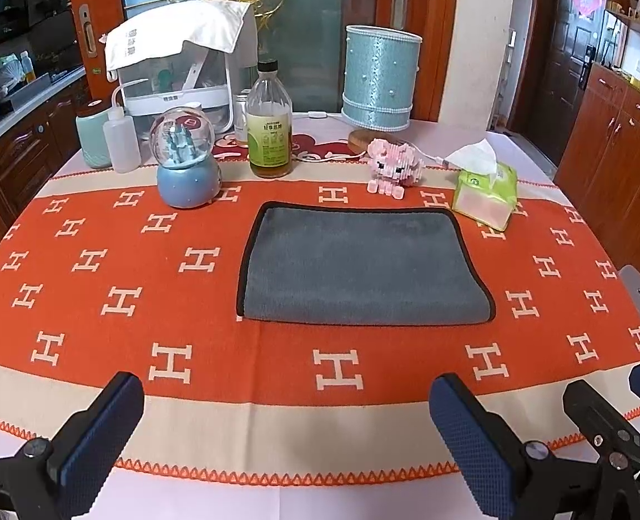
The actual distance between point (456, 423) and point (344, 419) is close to 226 millimeters.
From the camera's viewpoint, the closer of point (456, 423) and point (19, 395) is point (456, 423).
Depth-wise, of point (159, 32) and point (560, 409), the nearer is point (560, 409).
